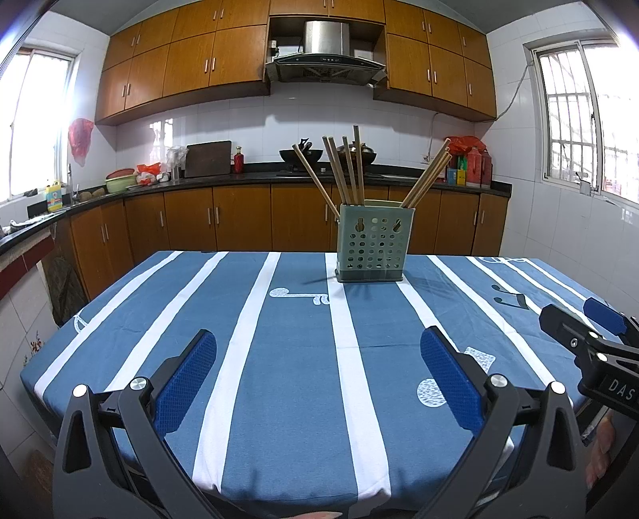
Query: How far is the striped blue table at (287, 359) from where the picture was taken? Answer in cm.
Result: Close to 26.3 cm.
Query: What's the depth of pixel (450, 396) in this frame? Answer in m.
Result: Close to 0.074 m.
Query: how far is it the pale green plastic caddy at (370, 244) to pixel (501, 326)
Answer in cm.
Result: It's about 27.2 cm.
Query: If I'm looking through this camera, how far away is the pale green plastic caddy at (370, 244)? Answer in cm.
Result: Somewhere near 43.2 cm.
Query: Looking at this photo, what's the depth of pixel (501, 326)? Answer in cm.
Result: Looks like 30.4 cm.
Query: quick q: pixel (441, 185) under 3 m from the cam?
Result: Yes.
